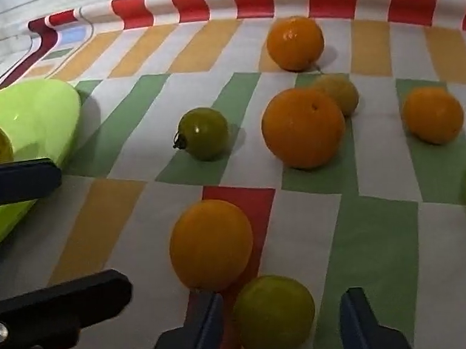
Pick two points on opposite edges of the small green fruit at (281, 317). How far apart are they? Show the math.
True size ≈ 2.7 cm
Endpoints: (233, 317), (314, 317)
Apparent size = 314 − 233 = 81 px
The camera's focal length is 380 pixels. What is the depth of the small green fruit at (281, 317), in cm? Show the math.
Distance from the camera = focal length × true size / apparent size = 380 × 2.7 / 81 = 12.7 cm
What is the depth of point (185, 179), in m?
0.193
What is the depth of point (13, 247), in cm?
16.8
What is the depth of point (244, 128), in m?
0.218
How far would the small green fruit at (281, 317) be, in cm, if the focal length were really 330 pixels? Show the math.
Distance from the camera = focal length × true size / apparent size = 330 × 2.7 / 81 = 11.0 cm
